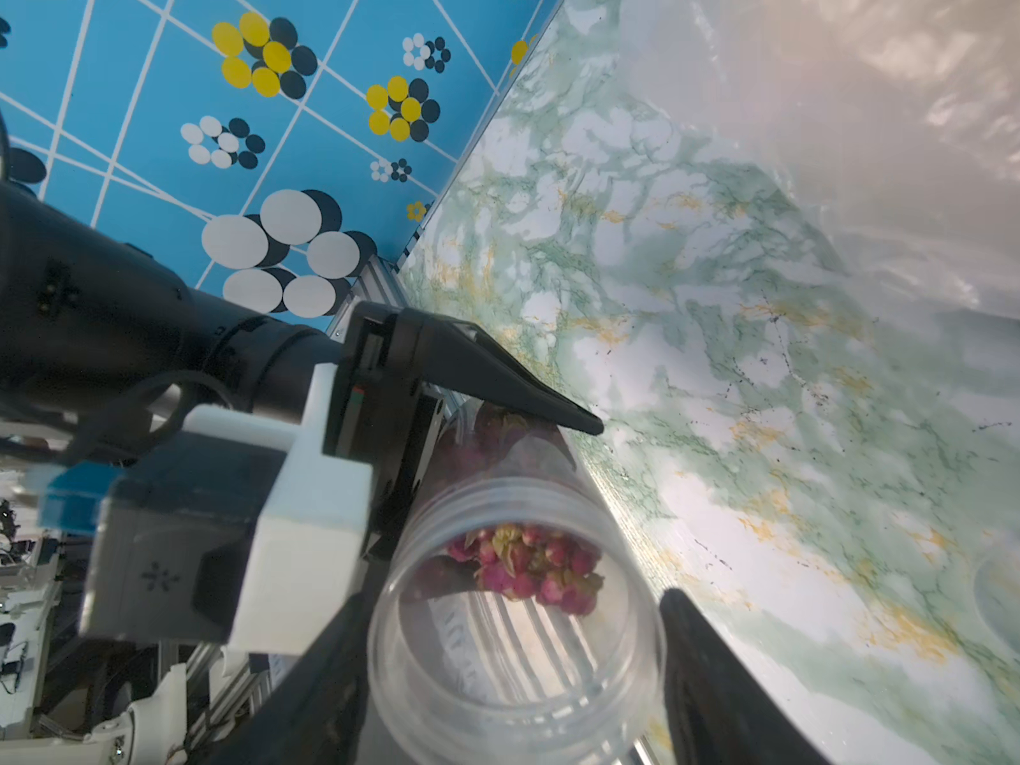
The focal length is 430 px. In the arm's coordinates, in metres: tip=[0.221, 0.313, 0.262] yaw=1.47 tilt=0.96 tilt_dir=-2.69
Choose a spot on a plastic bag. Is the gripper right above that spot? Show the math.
Plastic bag: at (906, 109)
Spot straight below the gripper: (731, 554)
Error right in the image ~ 0.089 m
Error up in the image ~ 0.100 m
Image right, in the arm's axes = (cos(yaw), sin(yaw)) = (cos(1.47), sin(1.47)) = (0.101, 0.995)
Image up, in the arm's axes = (-sin(yaw), cos(yaw)) = (-0.995, 0.101)
Move = error right * image right + error up * image up = 0.089 * (0.101, 0.995) + 0.100 * (-0.995, 0.101) = (-0.091, 0.099) m
New position = tip + move = (0.221, 0.313) + (-0.091, 0.099) = (0.130, 0.412) m
Length of the move = sqrt((-0.091)**2 + 0.099**2) = 0.134 m
Lined up (within 0.02 m)? 0.134 >= 0.02, so no
